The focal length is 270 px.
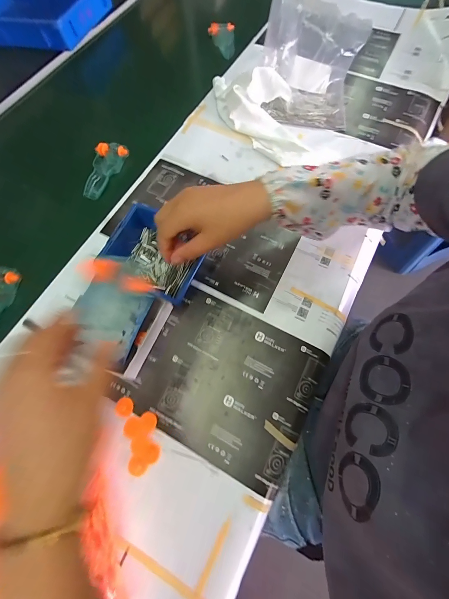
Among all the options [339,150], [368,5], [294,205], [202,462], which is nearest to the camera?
[294,205]

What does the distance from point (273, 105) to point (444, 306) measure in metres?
0.480

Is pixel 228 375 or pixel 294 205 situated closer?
pixel 294 205

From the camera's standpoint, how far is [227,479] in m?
0.330

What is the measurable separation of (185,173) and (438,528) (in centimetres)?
51.1

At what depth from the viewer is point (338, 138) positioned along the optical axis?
0.487m

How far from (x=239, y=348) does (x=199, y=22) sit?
1258 mm

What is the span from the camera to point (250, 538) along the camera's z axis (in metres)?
0.315

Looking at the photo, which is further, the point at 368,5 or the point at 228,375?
the point at 368,5

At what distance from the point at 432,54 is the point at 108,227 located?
79.0cm

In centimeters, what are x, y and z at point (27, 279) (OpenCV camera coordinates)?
(-51.8, -5.7, 72.5)

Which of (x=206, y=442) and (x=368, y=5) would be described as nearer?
(x=206, y=442)

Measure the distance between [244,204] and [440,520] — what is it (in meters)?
0.268

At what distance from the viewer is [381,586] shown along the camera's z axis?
0.171 metres

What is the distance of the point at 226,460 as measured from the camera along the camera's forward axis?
1.100 feet

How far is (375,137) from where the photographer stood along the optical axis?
48.1 centimetres

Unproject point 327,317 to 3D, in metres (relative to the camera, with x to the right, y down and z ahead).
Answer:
(0.145, 0.023, 0.385)

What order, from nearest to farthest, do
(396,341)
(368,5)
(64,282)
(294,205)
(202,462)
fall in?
(396,341) → (294,205) → (202,462) → (64,282) → (368,5)

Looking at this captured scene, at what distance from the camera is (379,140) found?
481 millimetres

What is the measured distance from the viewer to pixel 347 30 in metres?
0.489

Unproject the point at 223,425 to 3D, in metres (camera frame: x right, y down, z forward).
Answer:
(-0.001, 0.151, 0.349)

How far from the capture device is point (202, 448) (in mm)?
343

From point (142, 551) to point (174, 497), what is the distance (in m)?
0.055
